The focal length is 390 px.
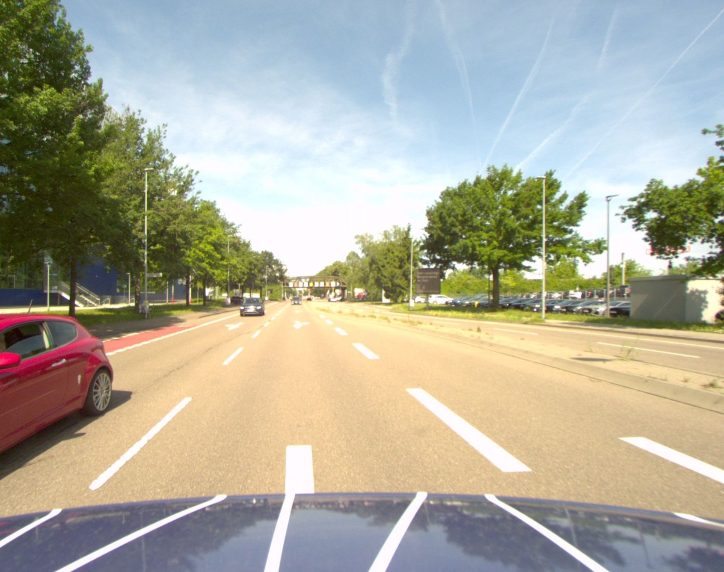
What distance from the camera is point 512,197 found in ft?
125

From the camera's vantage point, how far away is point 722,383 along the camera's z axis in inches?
323

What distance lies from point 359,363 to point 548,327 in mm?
17757

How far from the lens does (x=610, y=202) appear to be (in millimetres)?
30004

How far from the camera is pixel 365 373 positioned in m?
8.37

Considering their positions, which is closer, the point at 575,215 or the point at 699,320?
the point at 699,320

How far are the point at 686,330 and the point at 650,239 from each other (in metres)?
4.40

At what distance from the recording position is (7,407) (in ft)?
9.90

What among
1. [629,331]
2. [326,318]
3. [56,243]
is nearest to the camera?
[56,243]

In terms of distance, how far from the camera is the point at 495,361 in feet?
32.2

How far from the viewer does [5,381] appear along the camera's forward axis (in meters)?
2.88

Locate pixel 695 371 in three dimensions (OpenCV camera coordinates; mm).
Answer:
(6810, 1820, 9611)

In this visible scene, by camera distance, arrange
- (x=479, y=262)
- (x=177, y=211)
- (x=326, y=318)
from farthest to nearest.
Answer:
1. (x=479, y=262)
2. (x=177, y=211)
3. (x=326, y=318)

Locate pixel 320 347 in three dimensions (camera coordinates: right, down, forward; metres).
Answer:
(-1.45, 1.98, 12.37)

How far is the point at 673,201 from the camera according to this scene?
18850 mm

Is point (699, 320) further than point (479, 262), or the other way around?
point (479, 262)

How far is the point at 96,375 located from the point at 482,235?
34.4 metres

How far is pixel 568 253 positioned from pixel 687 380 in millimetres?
32396

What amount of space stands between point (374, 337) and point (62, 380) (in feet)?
38.9

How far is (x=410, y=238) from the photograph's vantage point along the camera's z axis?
2612 inches

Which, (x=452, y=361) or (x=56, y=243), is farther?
(x=56, y=243)

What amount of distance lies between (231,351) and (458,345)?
701 cm

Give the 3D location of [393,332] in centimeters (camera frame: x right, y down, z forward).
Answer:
(114, 198, 1695)
